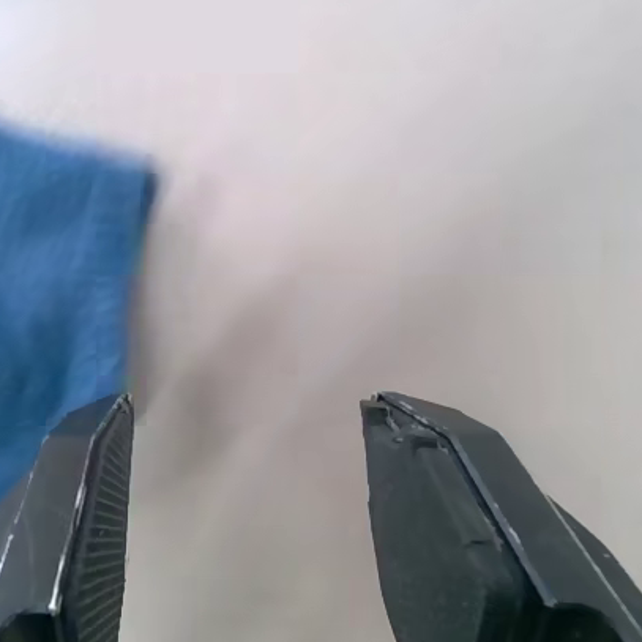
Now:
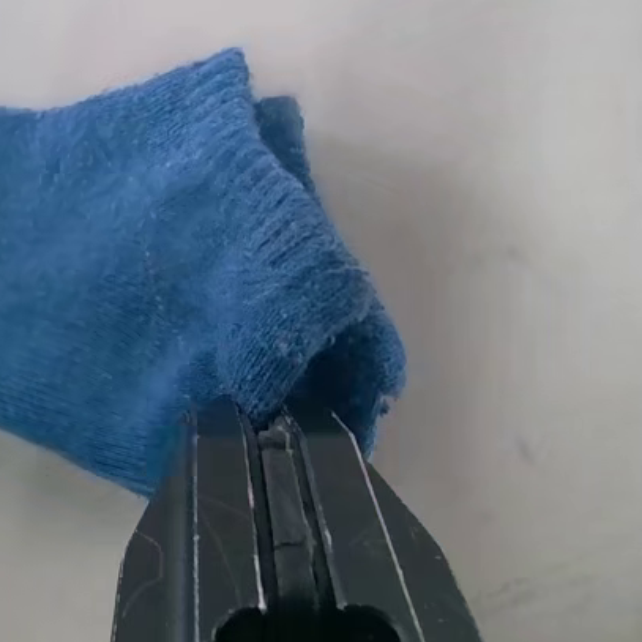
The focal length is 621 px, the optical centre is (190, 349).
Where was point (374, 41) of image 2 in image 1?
[370, 294]
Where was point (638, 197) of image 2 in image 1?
hidden
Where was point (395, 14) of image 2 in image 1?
[400, 277]
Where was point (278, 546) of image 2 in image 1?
on the gripper
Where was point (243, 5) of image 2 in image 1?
[269, 204]
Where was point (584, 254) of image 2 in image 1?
hidden
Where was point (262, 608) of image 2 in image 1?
on the gripper
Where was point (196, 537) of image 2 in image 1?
on the gripper
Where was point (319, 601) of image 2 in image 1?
on the gripper
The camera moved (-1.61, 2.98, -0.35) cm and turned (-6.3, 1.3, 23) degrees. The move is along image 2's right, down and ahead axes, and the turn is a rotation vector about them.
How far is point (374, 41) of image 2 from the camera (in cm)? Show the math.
Same point in image 1: (370, 294)
Lens distortion: small
Corrected for the turn = (370, 294) rotated by (6.3, -1.3, -23) degrees = (309, 162)
Parallax in y = 162 - 41 = 121 px
Pixels from centre = 162 - 349 = -187 px
Depth = (focal length × move down - pixels from centre × move ahead) / parallax = (621 × 2.98 - (-187) × (-0.35)) / 121 = (1850.58 - 65.45) / 121 = 1785.13 / 121 = 14.8 cm
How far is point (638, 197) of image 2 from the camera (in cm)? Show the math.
Same point in image 1: hidden, so can't triangulate
Depth by eye ≈ 12.1 cm
